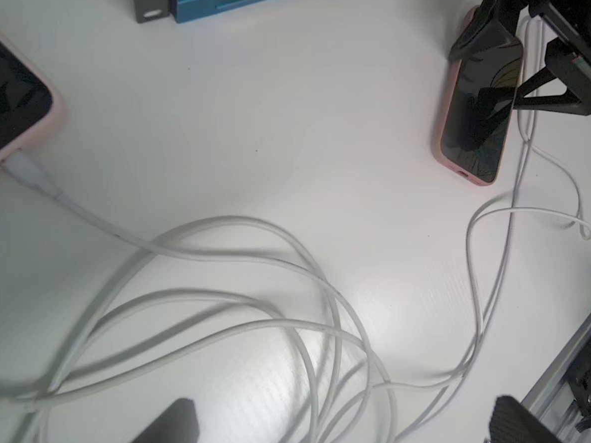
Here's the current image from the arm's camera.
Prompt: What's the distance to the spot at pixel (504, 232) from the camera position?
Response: I'd estimate 29.7 centimeters.

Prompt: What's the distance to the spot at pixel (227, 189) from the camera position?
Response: I'd estimate 22.2 centimeters.

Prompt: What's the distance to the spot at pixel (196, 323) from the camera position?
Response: I'd estimate 21.1 centimeters.

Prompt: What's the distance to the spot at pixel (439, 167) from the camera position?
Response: I'd estimate 27.7 centimeters.

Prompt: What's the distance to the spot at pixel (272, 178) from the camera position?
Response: I'd estimate 23.1 centimeters.

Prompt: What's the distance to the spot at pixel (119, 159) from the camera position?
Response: I'd estimate 20.5 centimeters.

